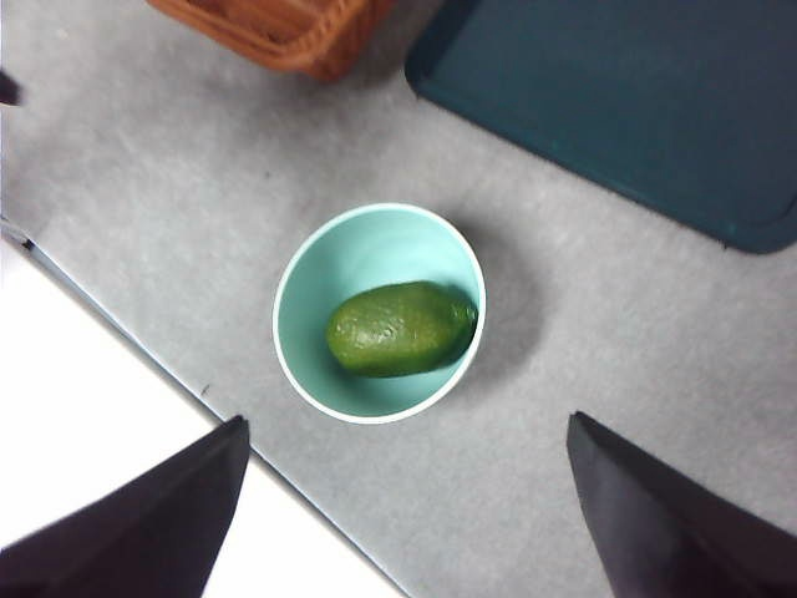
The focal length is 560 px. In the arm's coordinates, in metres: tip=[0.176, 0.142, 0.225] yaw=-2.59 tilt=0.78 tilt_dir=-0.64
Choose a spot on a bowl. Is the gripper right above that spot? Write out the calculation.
Bowl: at (353, 249)
Spot straight below the gripper: (535, 471)
Gap right in the image ~ -0.095 m
Gap up in the image ~ 0.126 m
Image right, in the arm's axes = (cos(yaw), sin(yaw)) = (cos(-2.59), sin(-2.59)) = (-0.852, -0.524)
Image up, in the arm's axes = (-sin(yaw), cos(yaw)) = (0.524, -0.852)
Move = gap right * image right + gap up * image up = -0.095 * (-0.852, -0.524) + 0.126 * (0.524, -0.852) = (0.147, -0.058) m
Target = tip + move = (0.176, 0.142) + (0.147, -0.058) = (0.323, 0.084) m
Distance to move = sqrt(0.147**2 + (-0.058)**2) = 0.158 m
Lined up (within 0.02 m)? 0.158 >= 0.02, so no
